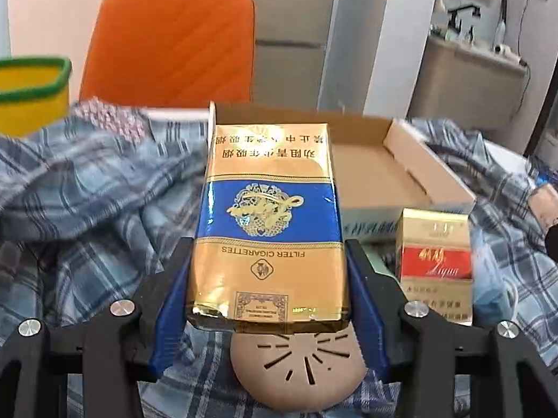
<question>How wide is the gold-and-blue cigarette pack at column 268, row 267, for grasping purposes?</question>
<answer>4.9 cm</answer>
<question>Depth-wise, which is further back, the gold-and-blue cigarette pack at column 268, row 267 or the tan round disc?</question>
<answer>The tan round disc</answer>
<question>In this picture, how far from the camera is the cardboard box at column 387, row 171?</question>
<answer>36.8 cm</answer>
